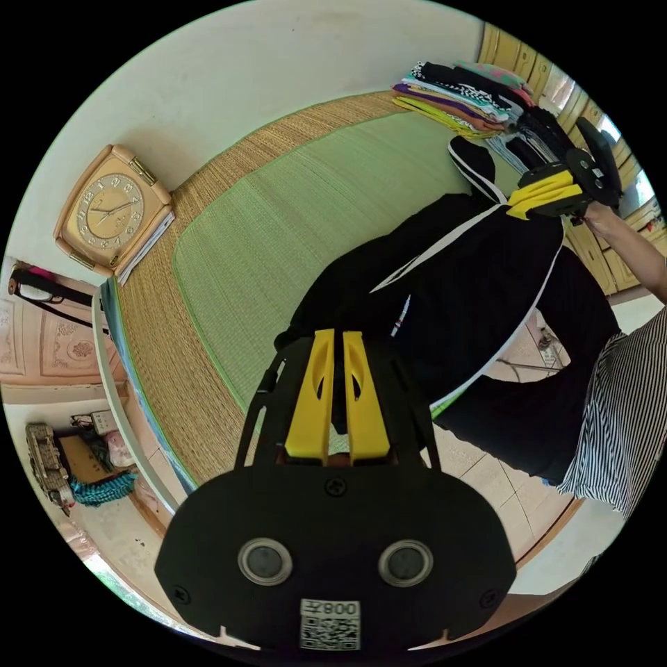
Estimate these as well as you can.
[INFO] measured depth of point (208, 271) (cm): 42
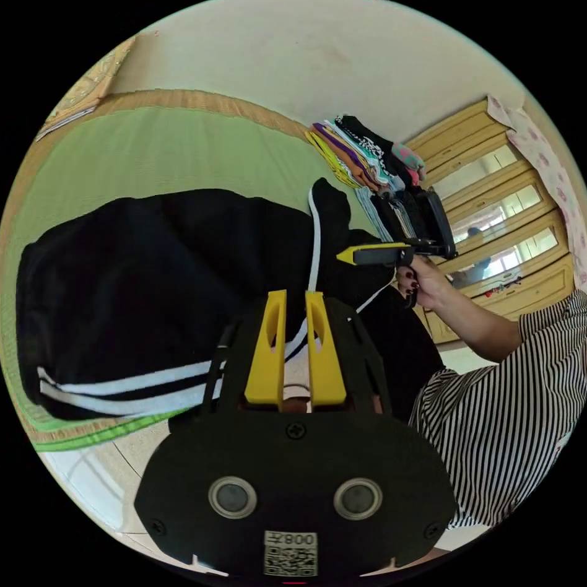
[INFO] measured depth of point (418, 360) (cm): 39
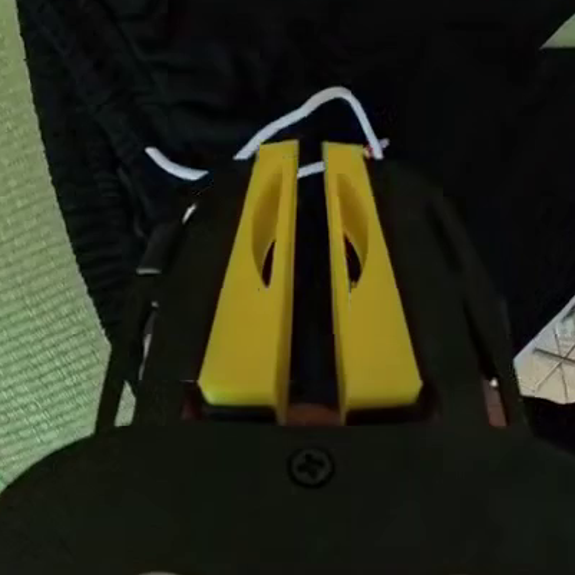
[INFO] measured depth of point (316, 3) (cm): 27
